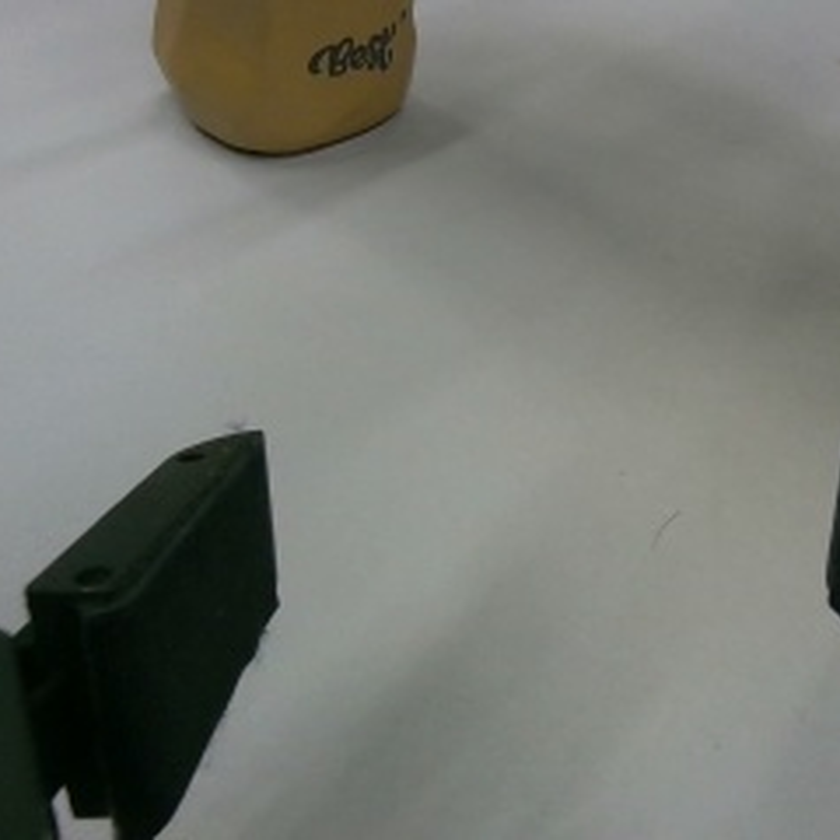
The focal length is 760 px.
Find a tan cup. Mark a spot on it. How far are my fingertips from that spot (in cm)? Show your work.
Where the fingertips would meet: pixel (558, 470), depth ≈ 11.4 cm
Tan cup: pixel (285, 68), depth ≈ 22.2 cm
Forward = object depth - fingertip depth = 22.2 - 11.4 = 10.8 cm
Right of the fingertips ≈ -7.1 cm
Down from the fingertips ≈ -11.1 cm
Distance = √(forward² + right² + down²) = √(10.8² + (-7.1)² + (-11.1)²) = 17.0 cm
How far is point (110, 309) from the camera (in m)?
0.195
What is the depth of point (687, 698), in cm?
15.6
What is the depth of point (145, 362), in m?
0.187
